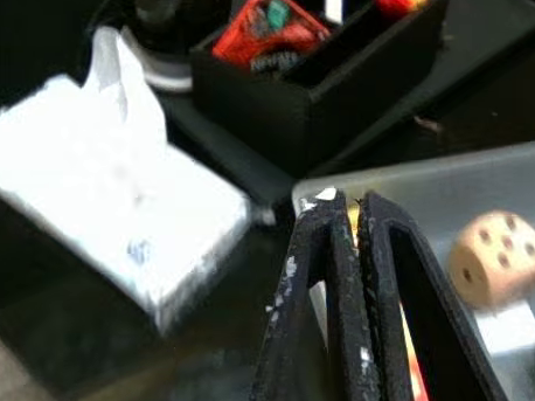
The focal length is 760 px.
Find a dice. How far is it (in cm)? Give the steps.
Pixel: (498, 260)
Edge pixels: (467, 227), (523, 294)
Apparent size = √((523 − 467)² + (294 − 227)²) = 87 px
Actual size ≈ 5.6 cm
Depth = focal length × actual size ÷ apparent size = 760 × 5.6 ÷ 87 = 48.9 cm
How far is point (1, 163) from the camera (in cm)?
53.7
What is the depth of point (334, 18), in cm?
59.4
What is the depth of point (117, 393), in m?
0.477
